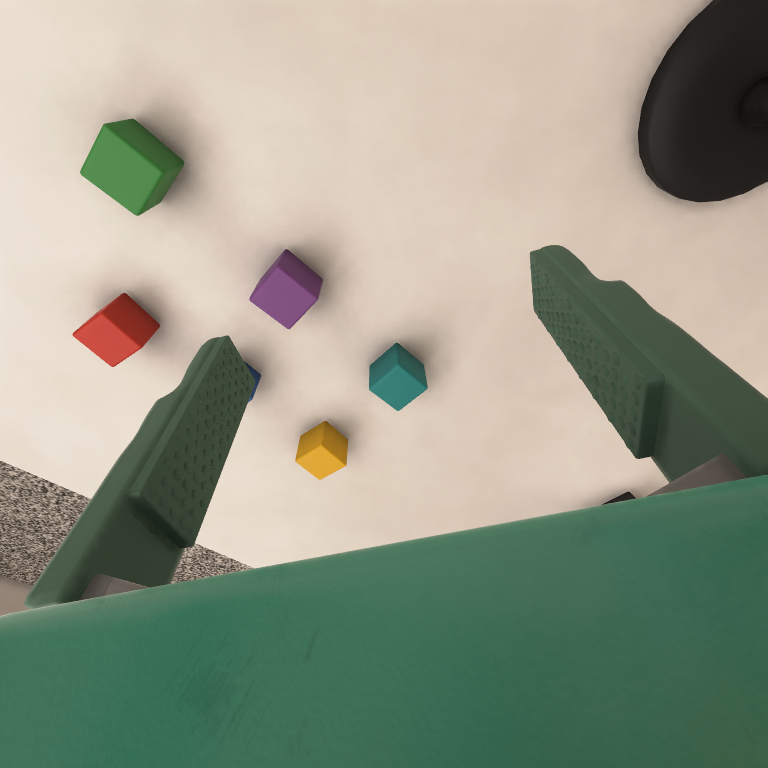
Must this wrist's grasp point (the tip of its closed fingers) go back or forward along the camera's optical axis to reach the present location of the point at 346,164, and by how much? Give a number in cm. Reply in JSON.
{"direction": "forward", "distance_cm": 11.4}

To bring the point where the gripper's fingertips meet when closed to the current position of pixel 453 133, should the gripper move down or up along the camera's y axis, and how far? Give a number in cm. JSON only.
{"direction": "up", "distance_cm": 13.0}

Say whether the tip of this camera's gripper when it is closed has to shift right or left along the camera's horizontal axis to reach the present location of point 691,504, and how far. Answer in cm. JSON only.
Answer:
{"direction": "right", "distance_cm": 3.4}

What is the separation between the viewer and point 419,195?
0.27 meters

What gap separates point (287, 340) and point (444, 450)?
0.19m

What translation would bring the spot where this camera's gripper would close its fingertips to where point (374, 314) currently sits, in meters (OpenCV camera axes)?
(-0.006, -0.033, 0.177)

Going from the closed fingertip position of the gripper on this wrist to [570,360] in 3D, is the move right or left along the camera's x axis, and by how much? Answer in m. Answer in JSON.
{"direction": "right", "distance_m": 0.053}

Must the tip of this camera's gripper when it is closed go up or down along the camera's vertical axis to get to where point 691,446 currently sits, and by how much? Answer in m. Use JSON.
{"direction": "down", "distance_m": 0.032}

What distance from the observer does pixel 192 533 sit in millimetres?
103

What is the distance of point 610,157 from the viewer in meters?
0.26

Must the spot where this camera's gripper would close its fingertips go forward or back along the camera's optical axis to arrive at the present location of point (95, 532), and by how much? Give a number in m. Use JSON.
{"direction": "back", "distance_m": 0.062}

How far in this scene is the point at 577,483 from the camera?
44.9 centimetres

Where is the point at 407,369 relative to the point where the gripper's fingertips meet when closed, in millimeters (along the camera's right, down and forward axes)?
(20, 10, 171)

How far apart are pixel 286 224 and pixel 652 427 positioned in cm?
25.9

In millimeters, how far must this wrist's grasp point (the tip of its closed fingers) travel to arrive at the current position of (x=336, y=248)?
166

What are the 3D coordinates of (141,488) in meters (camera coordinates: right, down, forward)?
(-0.054, 0.023, 0.092)

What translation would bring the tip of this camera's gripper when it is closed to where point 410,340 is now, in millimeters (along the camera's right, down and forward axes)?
(23, -14, 192)

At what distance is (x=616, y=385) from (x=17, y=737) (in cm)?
10.6

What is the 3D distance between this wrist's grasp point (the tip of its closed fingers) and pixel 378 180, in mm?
162

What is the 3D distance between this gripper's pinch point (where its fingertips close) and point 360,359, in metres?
0.20
